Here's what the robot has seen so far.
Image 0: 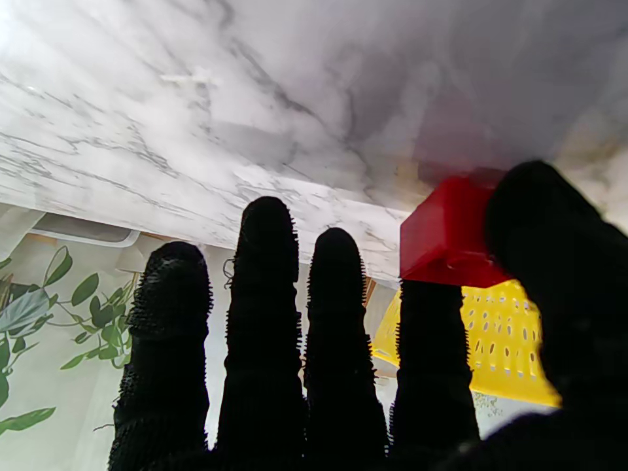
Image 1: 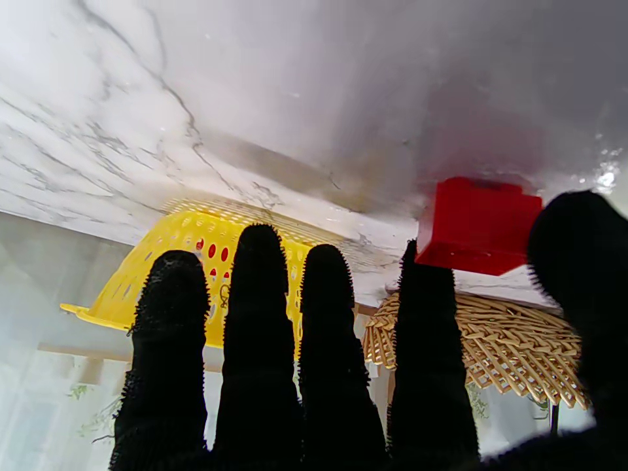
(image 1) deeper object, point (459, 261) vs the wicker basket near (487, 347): the wicker basket near (487, 347)
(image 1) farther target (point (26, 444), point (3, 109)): point (26, 444)
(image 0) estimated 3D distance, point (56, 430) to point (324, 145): 68.8 centimeters
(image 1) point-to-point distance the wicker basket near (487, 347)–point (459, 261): 20.4 centimeters
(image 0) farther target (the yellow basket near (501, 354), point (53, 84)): the yellow basket near (501, 354)
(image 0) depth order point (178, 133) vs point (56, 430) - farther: point (56, 430)
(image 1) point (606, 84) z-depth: 6.6 centimeters
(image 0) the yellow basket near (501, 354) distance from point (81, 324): 65.2 centimeters
